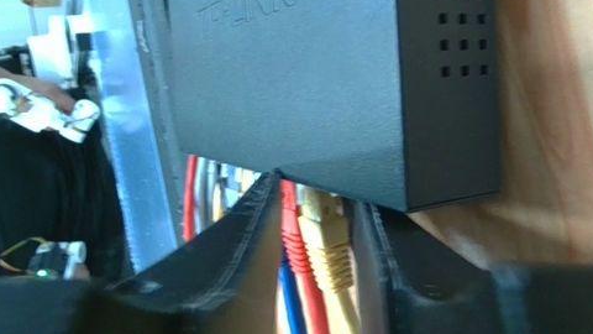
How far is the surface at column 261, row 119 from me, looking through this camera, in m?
I'd estimate 0.152 m.
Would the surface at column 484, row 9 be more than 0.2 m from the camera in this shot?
no
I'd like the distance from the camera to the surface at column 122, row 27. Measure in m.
Approximately 0.541 m.
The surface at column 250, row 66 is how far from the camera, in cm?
Estimated at 15.4 cm.
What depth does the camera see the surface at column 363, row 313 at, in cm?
The surface at column 363, row 313 sits about 11.2 cm away.
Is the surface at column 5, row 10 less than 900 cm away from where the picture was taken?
yes
